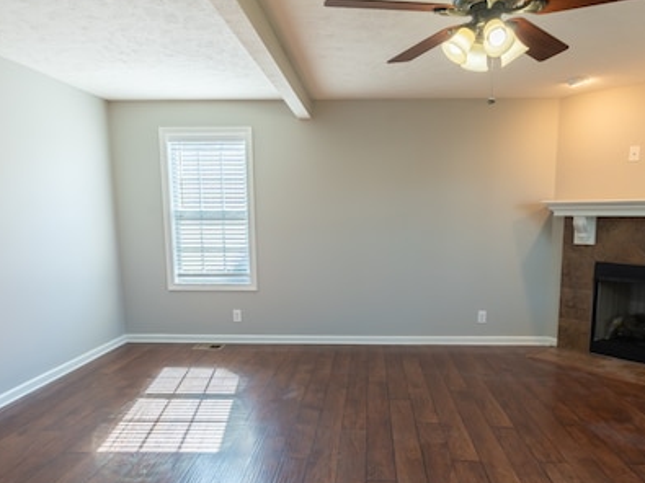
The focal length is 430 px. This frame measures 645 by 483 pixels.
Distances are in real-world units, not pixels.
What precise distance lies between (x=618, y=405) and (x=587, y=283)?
147 cm

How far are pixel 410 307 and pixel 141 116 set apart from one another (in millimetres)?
3371

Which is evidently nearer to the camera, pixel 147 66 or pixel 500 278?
pixel 147 66

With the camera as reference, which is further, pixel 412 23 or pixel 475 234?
pixel 475 234

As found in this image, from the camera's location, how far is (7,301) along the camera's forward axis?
3408mm

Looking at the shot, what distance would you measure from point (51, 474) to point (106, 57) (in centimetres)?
276

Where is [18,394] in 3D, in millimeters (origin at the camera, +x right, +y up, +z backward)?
(-2248, -1168, -3427)

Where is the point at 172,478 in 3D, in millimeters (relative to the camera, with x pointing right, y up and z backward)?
(-769, -1248, -2251)

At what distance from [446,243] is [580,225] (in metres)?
1.30

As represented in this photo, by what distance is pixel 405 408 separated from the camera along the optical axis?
9.64 feet

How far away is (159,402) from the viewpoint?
3.24 m

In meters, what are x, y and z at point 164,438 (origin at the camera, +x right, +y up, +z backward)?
(-0.96, -1.23, -2.69)

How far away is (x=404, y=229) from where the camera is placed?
14.6 ft

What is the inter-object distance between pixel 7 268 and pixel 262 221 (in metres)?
2.09

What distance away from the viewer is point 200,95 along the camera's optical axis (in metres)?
4.43

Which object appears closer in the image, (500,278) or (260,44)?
(260,44)

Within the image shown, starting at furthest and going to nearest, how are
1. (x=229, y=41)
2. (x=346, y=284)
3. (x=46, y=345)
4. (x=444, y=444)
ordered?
(x=346, y=284)
(x=46, y=345)
(x=229, y=41)
(x=444, y=444)

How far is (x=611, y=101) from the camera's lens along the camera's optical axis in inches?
152

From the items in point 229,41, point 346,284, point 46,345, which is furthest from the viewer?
point 346,284

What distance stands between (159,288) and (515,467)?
153 inches

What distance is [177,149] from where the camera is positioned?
15.5ft

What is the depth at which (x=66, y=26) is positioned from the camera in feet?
9.62

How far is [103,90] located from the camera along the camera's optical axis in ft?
14.2
